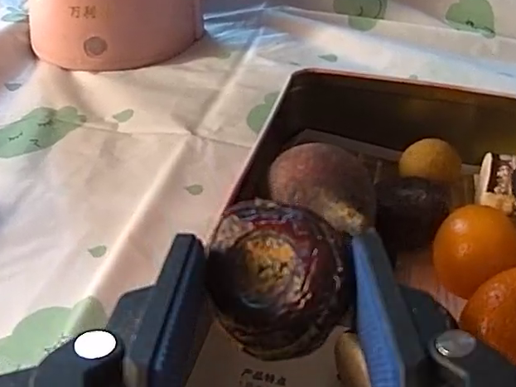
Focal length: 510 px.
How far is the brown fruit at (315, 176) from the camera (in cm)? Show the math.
Physical span ≈ 3.9 cm
Opposite edges: (276, 158), (375, 205)
Span in the image = sqrt((375 - 276)^2 + (205 - 158)^2) = 110 px
Depth = focal length * physical span / span in the image = 510 * 3.9 / 110 = 18.1 cm
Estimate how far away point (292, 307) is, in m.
0.107
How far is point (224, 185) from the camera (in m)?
0.237
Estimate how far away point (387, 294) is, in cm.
9.2
